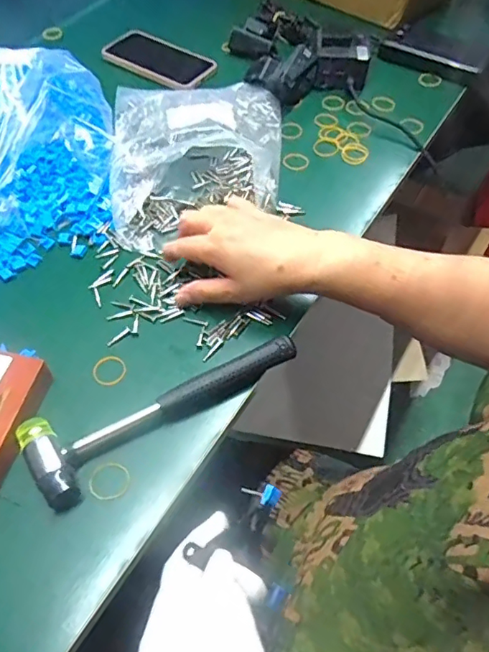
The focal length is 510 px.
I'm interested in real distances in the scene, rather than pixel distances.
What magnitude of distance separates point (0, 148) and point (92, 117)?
13.3cm

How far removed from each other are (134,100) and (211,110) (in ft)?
0.480

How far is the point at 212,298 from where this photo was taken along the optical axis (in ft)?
1.584

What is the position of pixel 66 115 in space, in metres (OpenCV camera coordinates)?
(-0.227, -0.267, 0.654)

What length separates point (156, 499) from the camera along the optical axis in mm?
390

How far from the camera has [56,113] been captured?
64.9cm

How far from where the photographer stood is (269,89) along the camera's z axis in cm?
72.2

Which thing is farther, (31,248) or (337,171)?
(337,171)

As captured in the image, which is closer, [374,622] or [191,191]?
[374,622]

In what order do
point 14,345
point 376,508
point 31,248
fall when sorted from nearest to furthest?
point 376,508
point 14,345
point 31,248

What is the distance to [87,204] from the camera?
57.5 cm

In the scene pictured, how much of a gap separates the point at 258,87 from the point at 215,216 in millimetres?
321

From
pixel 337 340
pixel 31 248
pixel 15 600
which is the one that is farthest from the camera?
pixel 337 340

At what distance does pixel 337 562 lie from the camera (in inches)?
10.54

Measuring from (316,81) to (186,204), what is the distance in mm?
294

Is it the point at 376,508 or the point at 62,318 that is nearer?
the point at 376,508

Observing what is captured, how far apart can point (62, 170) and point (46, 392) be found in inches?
11.78

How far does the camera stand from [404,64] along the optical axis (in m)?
0.781

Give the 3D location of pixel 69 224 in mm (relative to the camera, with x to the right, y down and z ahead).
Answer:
(-194, -112, 563)

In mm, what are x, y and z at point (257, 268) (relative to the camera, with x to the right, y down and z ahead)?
(11, -50, 451)

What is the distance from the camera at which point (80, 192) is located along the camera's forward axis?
1.908 ft

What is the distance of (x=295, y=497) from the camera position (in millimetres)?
511
